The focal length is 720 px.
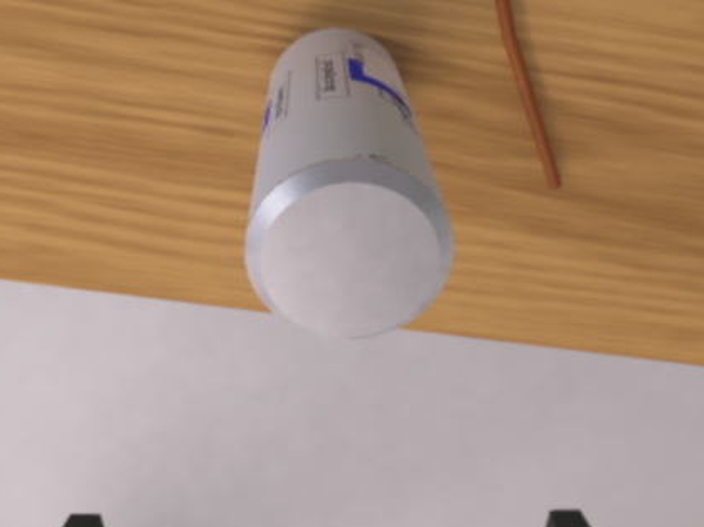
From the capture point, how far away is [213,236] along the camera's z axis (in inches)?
12.77

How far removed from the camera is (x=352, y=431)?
1.297 feet

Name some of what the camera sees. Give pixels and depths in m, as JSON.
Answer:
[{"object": "can", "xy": [344, 194], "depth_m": 0.169}]

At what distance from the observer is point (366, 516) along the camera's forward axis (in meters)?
0.433

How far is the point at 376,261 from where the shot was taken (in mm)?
178

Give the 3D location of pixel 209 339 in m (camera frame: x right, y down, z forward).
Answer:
(-0.072, 0.038, 0.358)

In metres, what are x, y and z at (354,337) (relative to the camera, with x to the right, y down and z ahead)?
(0.001, 0.020, 0.192)

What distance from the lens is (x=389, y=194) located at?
16.9 cm

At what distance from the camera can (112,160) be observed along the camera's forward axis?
303mm

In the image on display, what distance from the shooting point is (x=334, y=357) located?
0.367 m

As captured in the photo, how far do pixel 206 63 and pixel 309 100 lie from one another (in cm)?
9.3

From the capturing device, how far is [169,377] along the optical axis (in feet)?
1.212

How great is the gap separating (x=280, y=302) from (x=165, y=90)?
0.144 meters
